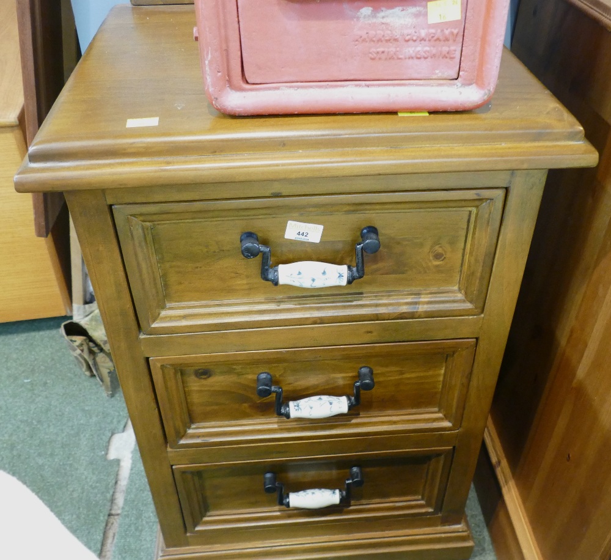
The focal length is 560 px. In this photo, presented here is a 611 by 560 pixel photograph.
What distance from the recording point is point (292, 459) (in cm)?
83

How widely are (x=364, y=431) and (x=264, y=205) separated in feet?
1.29

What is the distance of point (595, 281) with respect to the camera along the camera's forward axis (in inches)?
28.3

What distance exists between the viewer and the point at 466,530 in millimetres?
965

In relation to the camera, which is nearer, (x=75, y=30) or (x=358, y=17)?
(x=358, y=17)

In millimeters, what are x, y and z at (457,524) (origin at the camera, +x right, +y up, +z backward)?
(264, -423, -960)

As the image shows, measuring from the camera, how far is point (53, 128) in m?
0.55

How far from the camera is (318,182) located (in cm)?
56

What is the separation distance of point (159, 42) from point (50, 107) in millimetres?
335

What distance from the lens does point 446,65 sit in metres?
0.56

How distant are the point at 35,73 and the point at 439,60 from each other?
26.1 inches

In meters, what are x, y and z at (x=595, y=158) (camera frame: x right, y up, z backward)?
(0.29, 0.12, -0.55)

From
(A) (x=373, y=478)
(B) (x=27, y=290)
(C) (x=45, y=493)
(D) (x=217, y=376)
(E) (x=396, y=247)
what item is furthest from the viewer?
(B) (x=27, y=290)

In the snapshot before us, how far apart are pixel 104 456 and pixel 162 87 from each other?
85 centimetres

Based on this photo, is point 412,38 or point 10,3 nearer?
point 412,38

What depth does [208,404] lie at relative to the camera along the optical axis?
77cm

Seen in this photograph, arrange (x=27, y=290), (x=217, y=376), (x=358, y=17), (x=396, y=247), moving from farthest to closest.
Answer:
1. (x=27, y=290)
2. (x=217, y=376)
3. (x=396, y=247)
4. (x=358, y=17)

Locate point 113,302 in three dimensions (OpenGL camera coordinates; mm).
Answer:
(-220, -26, -637)

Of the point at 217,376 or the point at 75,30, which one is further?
the point at 75,30

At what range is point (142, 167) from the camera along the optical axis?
53 cm

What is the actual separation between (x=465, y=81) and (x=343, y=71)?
13 centimetres

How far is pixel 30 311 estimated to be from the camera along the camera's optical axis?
4.64ft

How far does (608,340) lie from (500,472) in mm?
443
